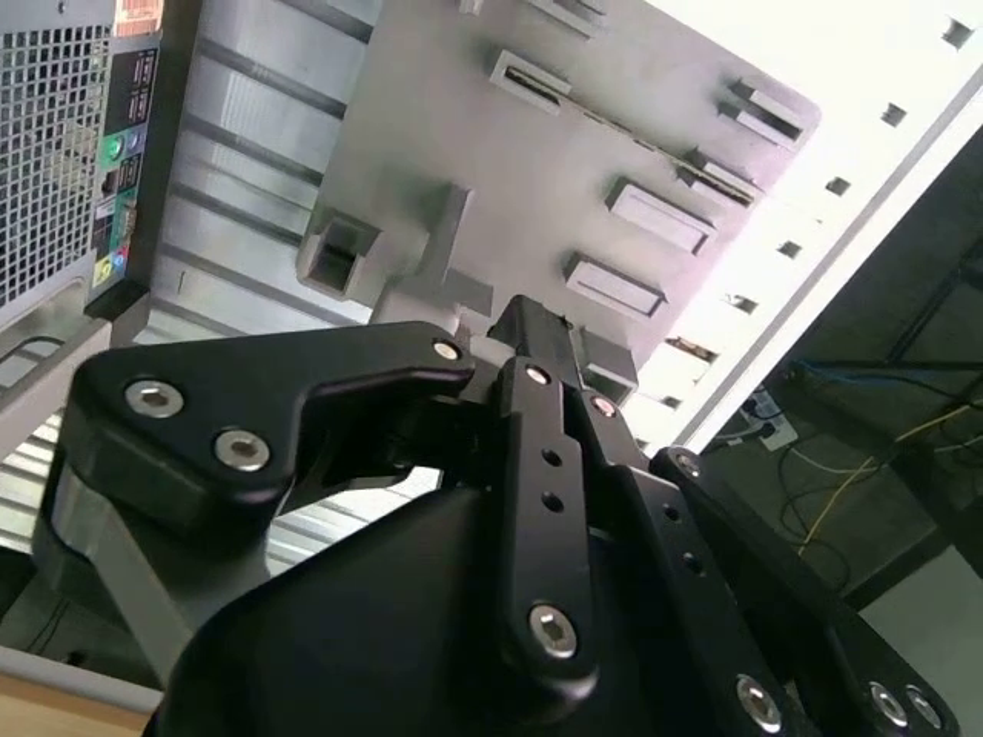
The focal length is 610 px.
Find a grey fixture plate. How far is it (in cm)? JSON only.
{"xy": [427, 123], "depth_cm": 31.0}
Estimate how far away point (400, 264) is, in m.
0.350
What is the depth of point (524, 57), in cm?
29.1
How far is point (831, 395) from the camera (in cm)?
132.8
